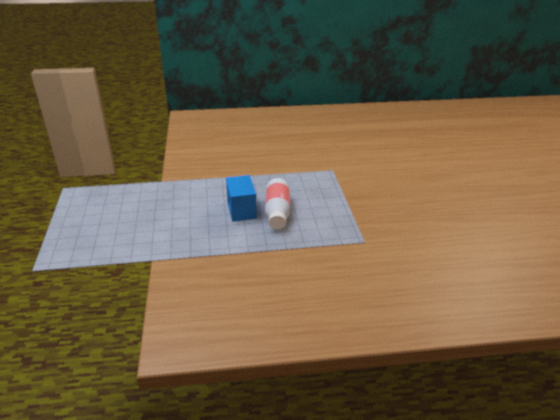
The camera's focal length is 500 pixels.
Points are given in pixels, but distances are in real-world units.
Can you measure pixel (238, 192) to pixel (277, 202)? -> 3 in.
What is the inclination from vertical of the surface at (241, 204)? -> 0 deg.
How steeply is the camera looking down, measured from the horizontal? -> 35 deg.
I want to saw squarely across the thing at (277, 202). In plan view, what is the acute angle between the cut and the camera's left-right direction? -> 0 deg.
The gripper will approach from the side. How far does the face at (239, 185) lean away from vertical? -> 90 deg.
